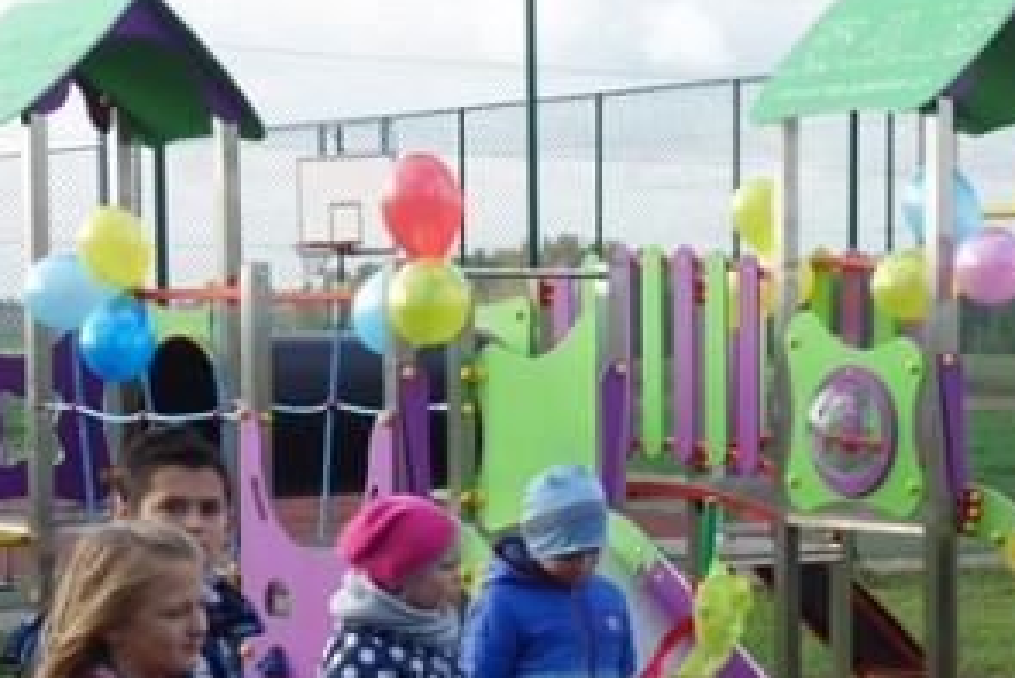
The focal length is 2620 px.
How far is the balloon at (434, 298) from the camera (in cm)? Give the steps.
Endpoints: (385, 300), (473, 300)
Actual span ~ 24.3 cm
Span in pixels = 473 - 385 = 88 px
Depth = focal length * actual span / span in pixels = 2620 * 24.3 / 88 = 723.5 cm
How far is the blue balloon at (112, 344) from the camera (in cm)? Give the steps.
Endpoints: (117, 295), (117, 383)
Actual span ~ 27.2 cm
Span in pixels = 383 - 295 = 88 px
Depth = focal length * actual span / span in pixels = 2620 * 27.2 / 88 = 809.8 cm
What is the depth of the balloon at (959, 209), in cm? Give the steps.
Endpoints: (901, 206), (981, 206)
Actual span ~ 27.7 cm
Span in pixels = 981 - 901 = 80 px
Depth = focal length * actual span / span in pixels = 2620 * 27.7 / 80 = 907.2 cm
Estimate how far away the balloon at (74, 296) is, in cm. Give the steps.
Endpoints: (31, 265), (88, 318)
Actual span ~ 24.3 cm
Span in pixels = sqrt((88 - 31)**2 + (318 - 265)**2) = 78 px
Depth = focal length * actual span / span in pixels = 2620 * 24.3 / 78 = 816.2 cm
